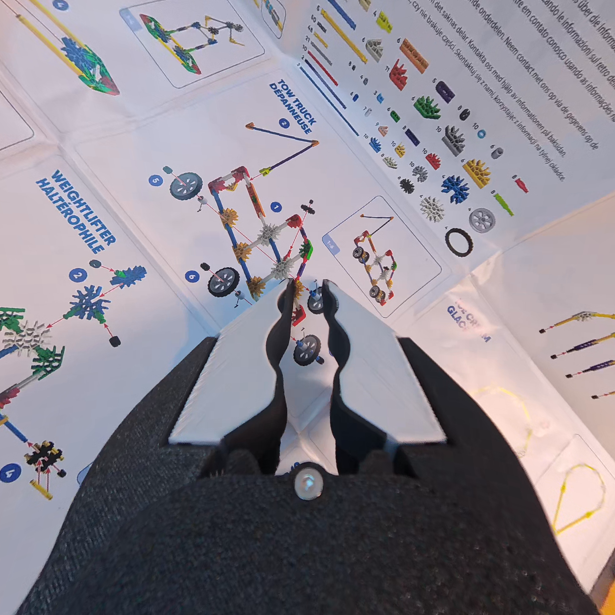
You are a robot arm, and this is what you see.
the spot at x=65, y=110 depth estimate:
6 in
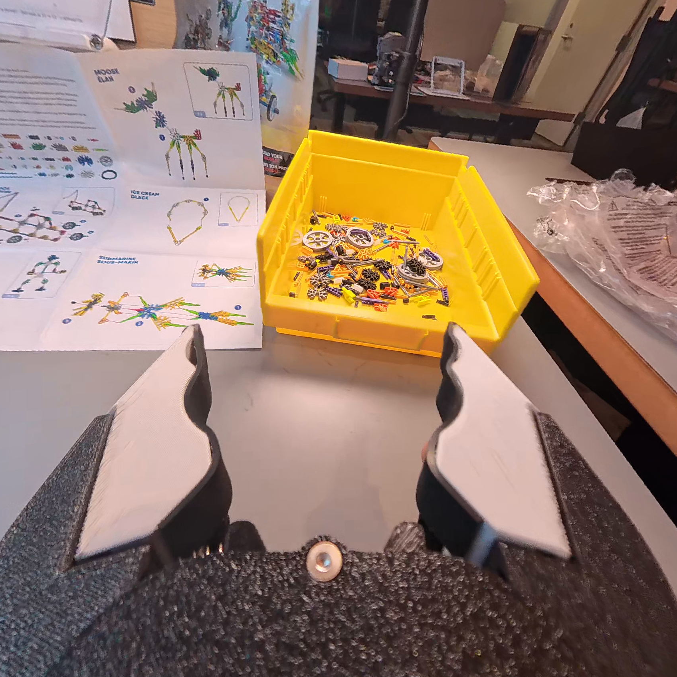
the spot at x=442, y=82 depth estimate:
63 in
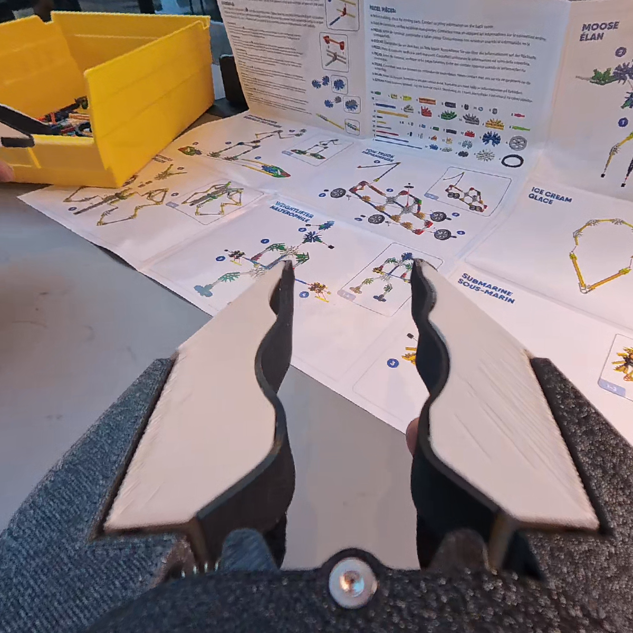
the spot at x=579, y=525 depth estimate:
2 in
